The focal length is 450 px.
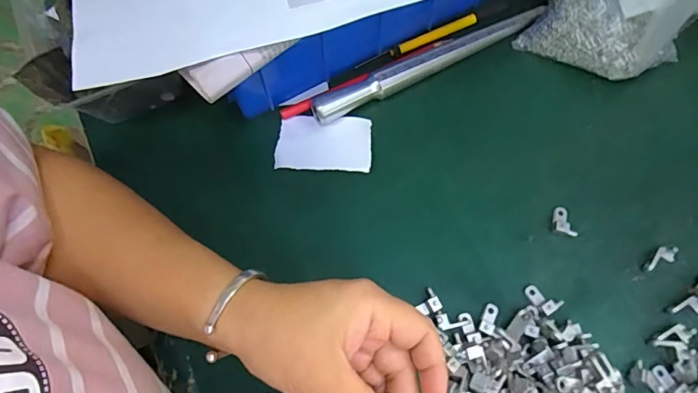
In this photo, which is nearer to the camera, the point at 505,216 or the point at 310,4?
the point at 310,4

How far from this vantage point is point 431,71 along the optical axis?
15.88 inches

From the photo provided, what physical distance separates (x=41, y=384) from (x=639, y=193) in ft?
1.360

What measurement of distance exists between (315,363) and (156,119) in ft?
0.923

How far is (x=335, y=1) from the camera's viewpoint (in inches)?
11.96

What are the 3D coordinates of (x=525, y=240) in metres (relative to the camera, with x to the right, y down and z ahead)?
(0.139, 0.035, 0.351)

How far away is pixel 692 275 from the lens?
0.337 m

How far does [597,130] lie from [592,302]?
0.500ft

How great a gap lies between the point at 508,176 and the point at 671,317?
0.155 metres

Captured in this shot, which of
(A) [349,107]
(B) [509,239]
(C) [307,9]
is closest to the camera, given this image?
(C) [307,9]

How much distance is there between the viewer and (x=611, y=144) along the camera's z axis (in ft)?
1.262

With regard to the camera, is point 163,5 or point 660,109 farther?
point 660,109

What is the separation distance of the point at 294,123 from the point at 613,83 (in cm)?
29.1

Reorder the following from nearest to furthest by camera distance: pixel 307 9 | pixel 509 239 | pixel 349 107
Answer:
pixel 307 9
pixel 509 239
pixel 349 107

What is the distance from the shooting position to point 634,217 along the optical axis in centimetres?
35.7

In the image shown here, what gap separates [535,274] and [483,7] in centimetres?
25.7

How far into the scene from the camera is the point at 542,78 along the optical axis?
0.408m

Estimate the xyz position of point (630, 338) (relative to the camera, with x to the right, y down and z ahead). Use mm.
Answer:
(204, 103, 324)

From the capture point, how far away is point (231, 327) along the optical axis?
0.235m

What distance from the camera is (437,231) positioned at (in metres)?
0.360

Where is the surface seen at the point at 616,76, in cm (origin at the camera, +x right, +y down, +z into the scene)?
(23.1, -10.3, 38.6)

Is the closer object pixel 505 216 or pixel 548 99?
pixel 505 216

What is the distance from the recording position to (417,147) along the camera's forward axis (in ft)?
1.263
